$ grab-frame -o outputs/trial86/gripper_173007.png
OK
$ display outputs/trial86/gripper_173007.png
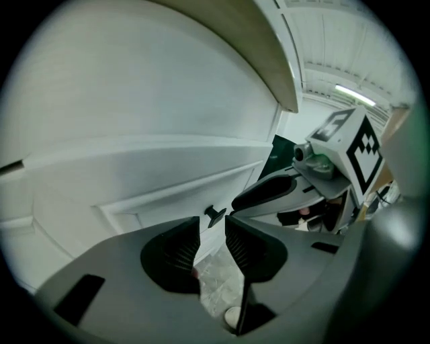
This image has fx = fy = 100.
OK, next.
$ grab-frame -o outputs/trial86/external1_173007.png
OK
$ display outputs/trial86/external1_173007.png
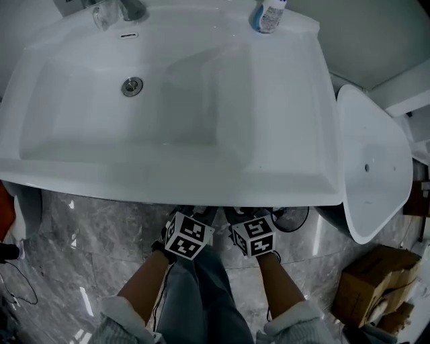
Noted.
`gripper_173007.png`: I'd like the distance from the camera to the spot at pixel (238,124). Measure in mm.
approximately 116 mm
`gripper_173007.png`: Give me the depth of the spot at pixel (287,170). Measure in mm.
approximately 127 mm
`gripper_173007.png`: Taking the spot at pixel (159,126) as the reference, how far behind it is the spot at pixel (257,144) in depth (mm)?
approximately 104 mm
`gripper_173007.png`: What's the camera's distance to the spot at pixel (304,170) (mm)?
approximately 94 mm
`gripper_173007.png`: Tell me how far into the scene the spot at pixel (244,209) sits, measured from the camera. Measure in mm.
approximately 101 mm
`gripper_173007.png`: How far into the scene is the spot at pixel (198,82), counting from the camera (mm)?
approximately 61 mm
